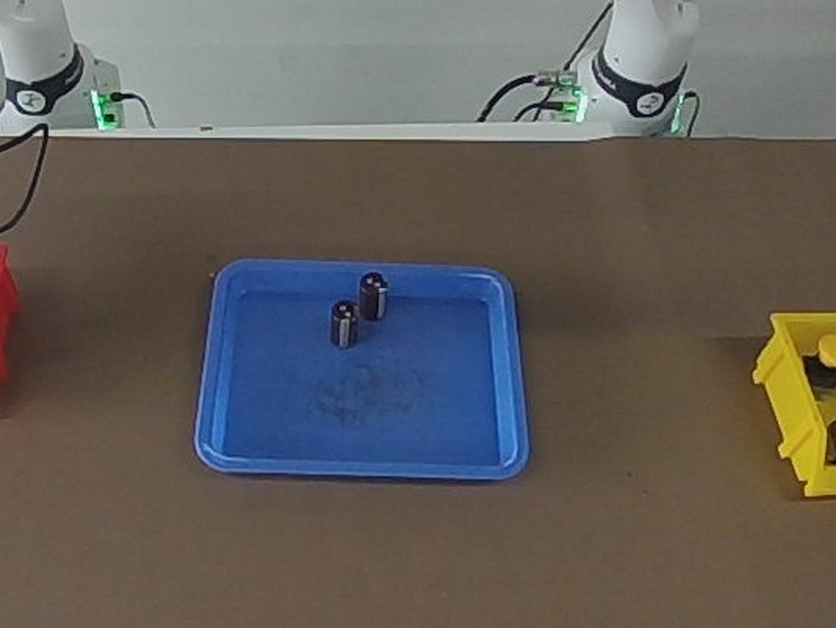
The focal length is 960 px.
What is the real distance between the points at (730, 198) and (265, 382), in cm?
62.6
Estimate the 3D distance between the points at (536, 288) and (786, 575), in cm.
39.3
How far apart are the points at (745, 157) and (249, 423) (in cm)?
73.1
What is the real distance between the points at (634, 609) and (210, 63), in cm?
140.9
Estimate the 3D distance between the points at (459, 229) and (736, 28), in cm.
109.4
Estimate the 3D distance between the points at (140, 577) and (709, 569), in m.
0.539
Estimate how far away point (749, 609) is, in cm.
88.9
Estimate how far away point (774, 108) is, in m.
2.066
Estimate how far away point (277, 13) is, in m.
1.835
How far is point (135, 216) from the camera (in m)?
1.161
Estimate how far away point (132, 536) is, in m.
0.924
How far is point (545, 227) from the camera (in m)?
1.163
